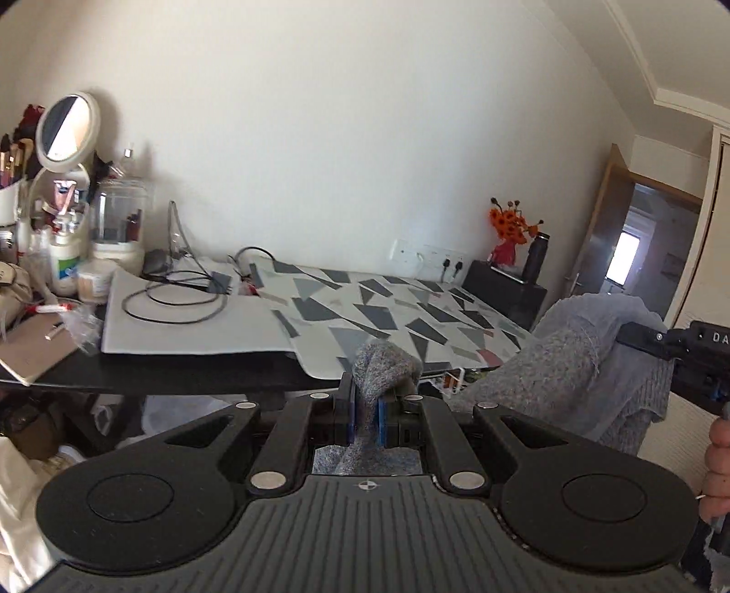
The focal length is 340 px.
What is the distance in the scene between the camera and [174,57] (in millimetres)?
645

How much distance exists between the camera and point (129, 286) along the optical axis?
1.831 feet

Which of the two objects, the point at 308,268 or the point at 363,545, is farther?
the point at 308,268

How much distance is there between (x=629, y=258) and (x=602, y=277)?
2.201ft

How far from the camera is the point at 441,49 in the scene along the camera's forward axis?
1.013 m

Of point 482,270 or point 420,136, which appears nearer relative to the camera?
point 420,136

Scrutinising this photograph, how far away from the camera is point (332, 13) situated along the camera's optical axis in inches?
31.07

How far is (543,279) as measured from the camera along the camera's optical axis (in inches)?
80.72

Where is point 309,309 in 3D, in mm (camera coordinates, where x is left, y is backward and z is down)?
(144, -863, 26)

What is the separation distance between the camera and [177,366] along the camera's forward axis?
1.558 ft

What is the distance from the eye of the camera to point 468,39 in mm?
1037

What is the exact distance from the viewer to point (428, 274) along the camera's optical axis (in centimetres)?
145.6

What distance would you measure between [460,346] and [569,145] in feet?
5.188

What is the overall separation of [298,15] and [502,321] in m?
1.296

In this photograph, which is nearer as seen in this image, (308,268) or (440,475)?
(440,475)

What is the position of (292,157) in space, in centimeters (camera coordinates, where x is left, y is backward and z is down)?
(22.5, -96.7, -43.4)

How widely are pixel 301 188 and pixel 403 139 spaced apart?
0.414m

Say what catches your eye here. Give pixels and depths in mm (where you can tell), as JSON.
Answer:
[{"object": "grey knit sweater", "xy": [566, 361]}, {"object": "ironing board", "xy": [388, 301], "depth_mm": 1074}]
